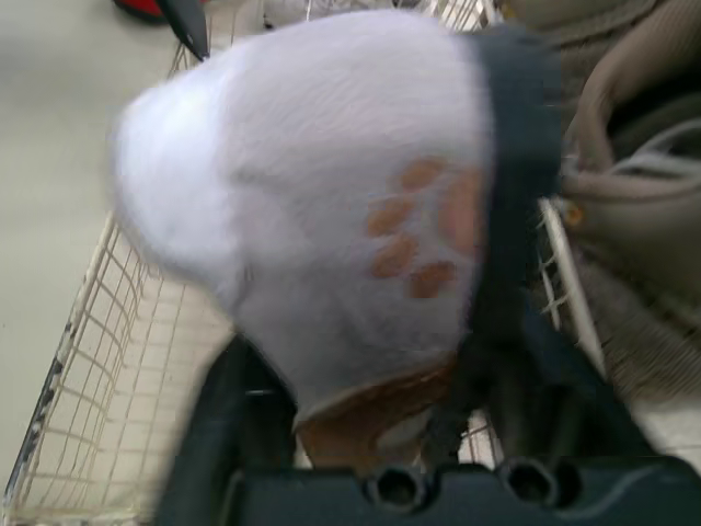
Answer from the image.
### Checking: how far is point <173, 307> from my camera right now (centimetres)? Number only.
26

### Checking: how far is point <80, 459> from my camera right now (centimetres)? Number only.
21

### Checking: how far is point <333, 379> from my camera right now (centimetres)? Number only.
6

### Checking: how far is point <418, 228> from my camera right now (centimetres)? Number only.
6

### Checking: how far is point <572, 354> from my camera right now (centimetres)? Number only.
7

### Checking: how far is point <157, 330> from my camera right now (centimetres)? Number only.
25

